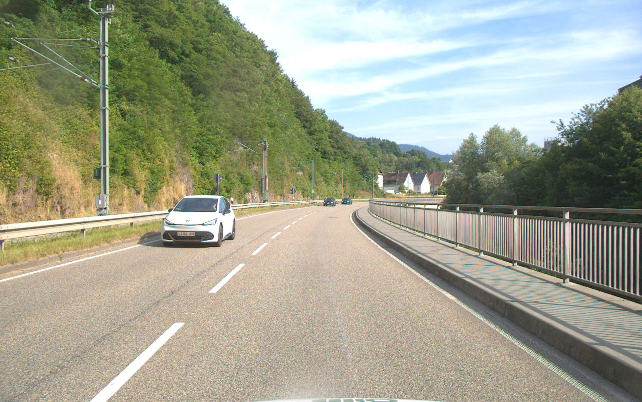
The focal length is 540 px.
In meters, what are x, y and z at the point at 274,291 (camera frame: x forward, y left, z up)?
(8.91, 0.86, -1.48)

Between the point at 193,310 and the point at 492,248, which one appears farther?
the point at 492,248

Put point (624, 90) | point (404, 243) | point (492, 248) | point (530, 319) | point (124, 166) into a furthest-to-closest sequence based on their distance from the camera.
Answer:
point (624, 90) > point (124, 166) > point (404, 243) > point (492, 248) > point (530, 319)

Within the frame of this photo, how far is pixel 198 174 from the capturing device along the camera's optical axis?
65.0 meters

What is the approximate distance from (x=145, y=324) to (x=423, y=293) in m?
4.58

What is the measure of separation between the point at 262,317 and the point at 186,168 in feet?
176

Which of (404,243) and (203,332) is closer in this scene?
(203,332)

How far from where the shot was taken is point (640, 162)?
46.1 metres

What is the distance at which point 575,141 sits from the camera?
212 feet

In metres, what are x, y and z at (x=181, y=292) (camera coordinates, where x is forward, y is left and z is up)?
(8.59, 2.31, -1.44)

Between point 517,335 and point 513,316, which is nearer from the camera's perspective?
point 517,335

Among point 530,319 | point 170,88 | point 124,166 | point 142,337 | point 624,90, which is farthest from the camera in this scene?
point 170,88

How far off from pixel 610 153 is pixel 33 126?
172 feet

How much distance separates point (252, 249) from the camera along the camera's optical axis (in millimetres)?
16160

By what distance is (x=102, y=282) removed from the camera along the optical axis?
9439mm

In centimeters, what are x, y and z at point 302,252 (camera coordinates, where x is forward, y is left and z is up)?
(1548, 69, -149)

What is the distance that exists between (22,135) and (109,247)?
56.8ft

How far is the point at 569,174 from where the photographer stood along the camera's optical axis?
5643cm

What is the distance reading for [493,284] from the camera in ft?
28.9

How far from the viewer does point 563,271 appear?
29.7 feet

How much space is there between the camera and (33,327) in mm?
6201

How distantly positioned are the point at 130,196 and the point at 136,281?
3573 cm

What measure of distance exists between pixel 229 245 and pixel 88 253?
4.43 meters
